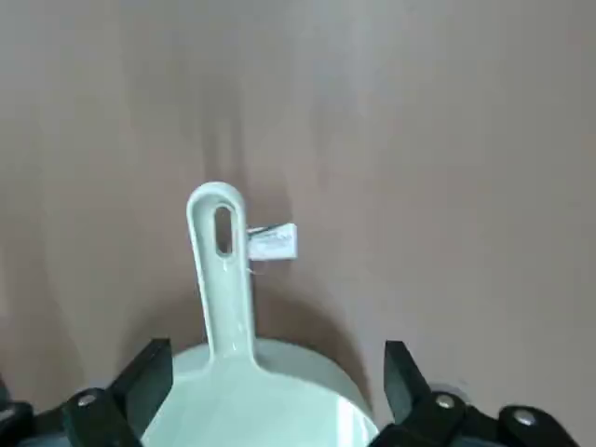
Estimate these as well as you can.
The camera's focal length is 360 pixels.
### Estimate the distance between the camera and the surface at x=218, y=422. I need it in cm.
Approx. 30.5 centimeters.

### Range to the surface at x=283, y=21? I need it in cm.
Approx. 26.3 centimeters.

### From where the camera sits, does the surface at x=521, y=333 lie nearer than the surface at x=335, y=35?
No.

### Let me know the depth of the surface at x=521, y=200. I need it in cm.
Approx. 28.5 centimeters.

